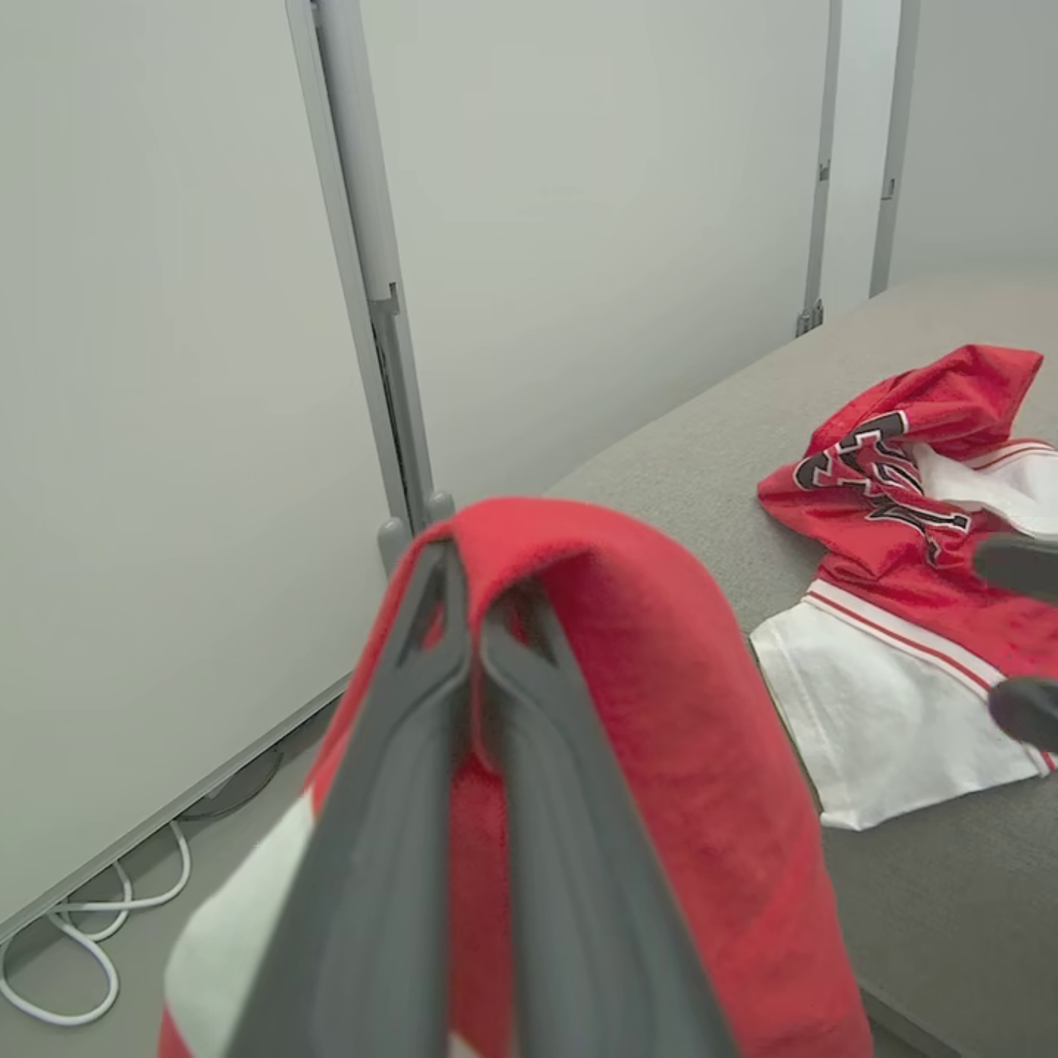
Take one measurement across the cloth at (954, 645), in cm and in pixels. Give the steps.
Actual span ≈ 25.5 cm
Opposite edges: (856, 398), (1008, 781)
Span in pixels = √((1008 - 856)² + (781 - 398)²) = 412 px
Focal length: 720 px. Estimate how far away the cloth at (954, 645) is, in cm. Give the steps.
Distance = focal length · actual span / span in pixels = 720 · 25.5 / 412 = 44.6 cm
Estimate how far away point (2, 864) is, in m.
0.615
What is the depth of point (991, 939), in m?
0.370
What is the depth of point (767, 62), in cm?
114.5
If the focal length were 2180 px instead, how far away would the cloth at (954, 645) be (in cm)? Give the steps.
Distance = focal length · actual span / span in pixels = 2180 · 25.5 / 412 = 134.9 cm
